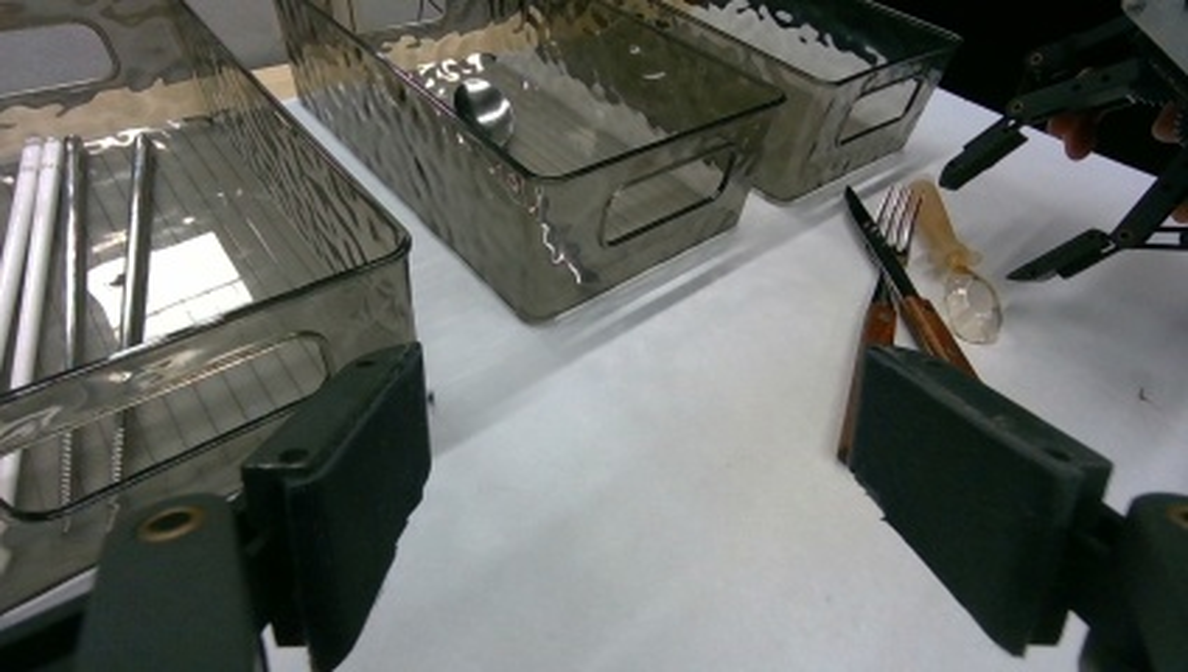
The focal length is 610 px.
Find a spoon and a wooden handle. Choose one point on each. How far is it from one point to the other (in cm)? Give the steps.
Spoon: at (480, 102), depth ≈ 36.3 cm
Wooden handle: at (928, 331), depth ≈ 28.6 cm
Offset in the image plane ≈ 26.5 cm
Depth offset = 36.3 − 28.6 = 7.7 cm
Distance = √(offset in the image plane² + depth offset²) = √(26.5² + 7.7²) = 27.6 cm
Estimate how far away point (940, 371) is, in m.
0.085
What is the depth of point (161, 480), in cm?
17.7
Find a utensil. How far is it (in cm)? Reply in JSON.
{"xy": [970, 298], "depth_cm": 31.2}
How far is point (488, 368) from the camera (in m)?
0.255
